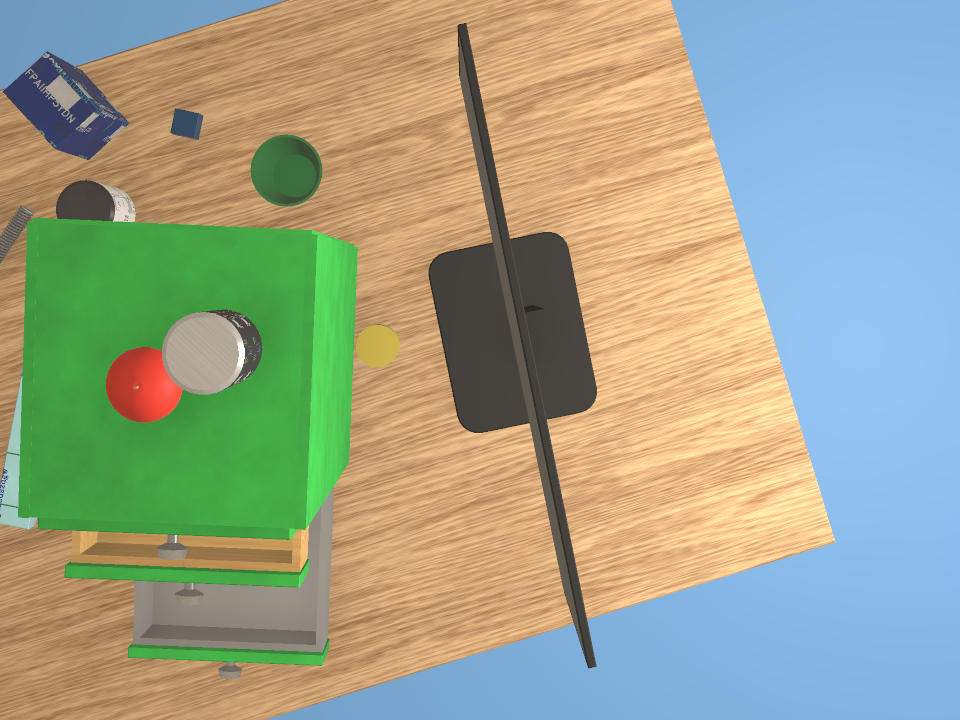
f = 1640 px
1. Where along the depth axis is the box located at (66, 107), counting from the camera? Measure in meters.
1.79
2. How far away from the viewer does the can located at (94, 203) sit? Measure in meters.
1.83
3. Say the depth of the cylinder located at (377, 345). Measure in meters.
1.93
